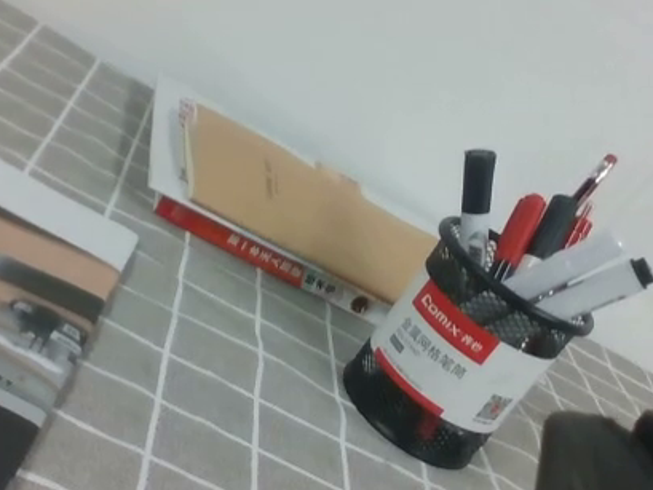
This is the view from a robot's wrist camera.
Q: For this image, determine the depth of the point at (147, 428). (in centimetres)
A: That's 38.3 centimetres.
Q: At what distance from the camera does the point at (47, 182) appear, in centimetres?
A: Maybe 50.9 centimetres.
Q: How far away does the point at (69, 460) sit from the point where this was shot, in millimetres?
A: I'd say 341 millimetres.
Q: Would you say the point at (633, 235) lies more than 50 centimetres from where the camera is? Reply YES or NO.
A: YES
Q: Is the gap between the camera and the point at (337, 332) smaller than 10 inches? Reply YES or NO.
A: NO
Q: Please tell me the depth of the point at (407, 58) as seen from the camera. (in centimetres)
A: Somewhere near 74.7 centimetres.
